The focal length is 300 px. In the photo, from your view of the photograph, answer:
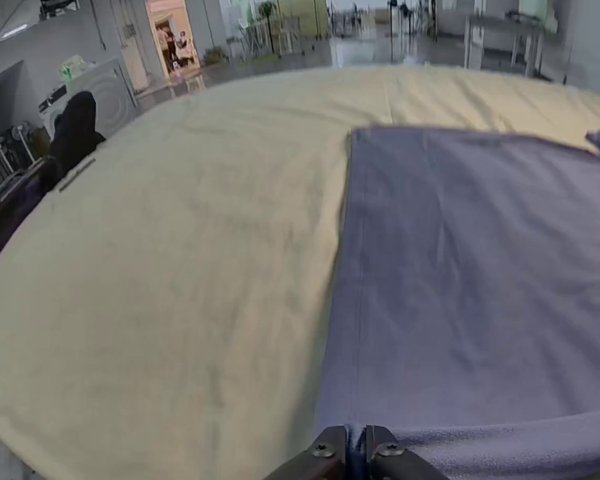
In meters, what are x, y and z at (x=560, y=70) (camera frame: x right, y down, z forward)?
(2.811, -2.211, 2.272)

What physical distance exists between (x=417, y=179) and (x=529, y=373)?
22.8 centimetres

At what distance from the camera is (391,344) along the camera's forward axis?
17.6cm

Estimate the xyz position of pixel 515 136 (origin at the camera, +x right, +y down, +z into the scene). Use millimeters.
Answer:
(317, -178, 368)

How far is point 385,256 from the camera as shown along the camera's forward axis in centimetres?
23.5

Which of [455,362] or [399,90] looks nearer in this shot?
[455,362]

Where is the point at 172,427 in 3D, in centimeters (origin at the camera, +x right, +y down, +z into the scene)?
(-9.2, 11.9, 16.5)

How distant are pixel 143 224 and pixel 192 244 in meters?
0.114

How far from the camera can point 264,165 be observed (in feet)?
1.307

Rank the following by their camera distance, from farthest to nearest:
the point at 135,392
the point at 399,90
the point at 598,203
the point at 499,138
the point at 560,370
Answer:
the point at 399,90
the point at 499,138
the point at 598,203
the point at 135,392
the point at 560,370

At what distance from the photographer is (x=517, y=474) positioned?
0.284 feet

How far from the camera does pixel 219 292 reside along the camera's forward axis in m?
0.244

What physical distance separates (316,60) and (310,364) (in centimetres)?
471.7

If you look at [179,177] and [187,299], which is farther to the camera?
[179,177]

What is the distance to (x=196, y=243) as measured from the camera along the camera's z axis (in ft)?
0.990

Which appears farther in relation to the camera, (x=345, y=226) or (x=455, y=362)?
(x=345, y=226)

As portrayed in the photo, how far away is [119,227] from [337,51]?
5125 millimetres

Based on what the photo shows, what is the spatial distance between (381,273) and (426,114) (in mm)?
376

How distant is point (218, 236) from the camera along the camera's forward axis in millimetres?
302

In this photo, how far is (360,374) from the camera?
0.543ft

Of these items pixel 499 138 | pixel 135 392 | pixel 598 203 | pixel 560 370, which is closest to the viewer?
pixel 560 370

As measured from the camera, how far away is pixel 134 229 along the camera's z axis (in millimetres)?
360
